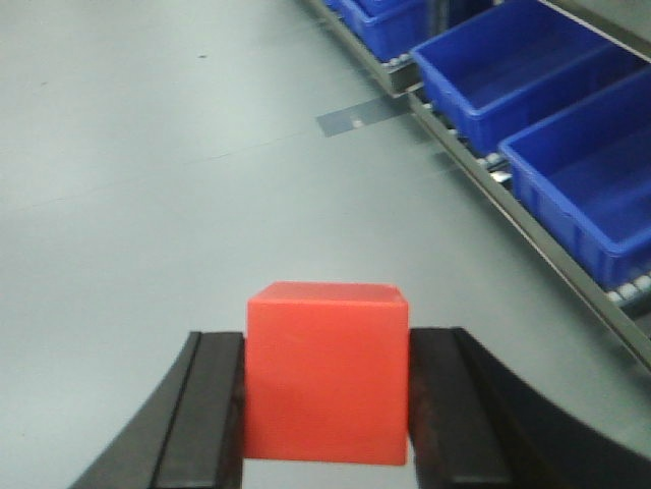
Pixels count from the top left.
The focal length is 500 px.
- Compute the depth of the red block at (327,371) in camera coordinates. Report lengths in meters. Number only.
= 0.11
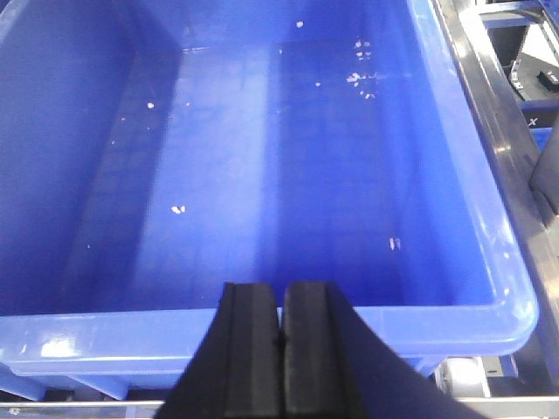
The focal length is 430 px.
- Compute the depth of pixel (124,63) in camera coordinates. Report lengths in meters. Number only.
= 0.56
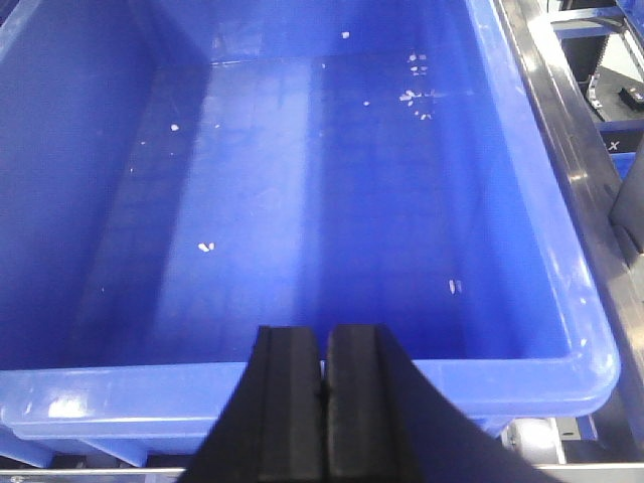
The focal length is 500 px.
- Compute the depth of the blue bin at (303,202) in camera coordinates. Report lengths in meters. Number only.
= 0.46
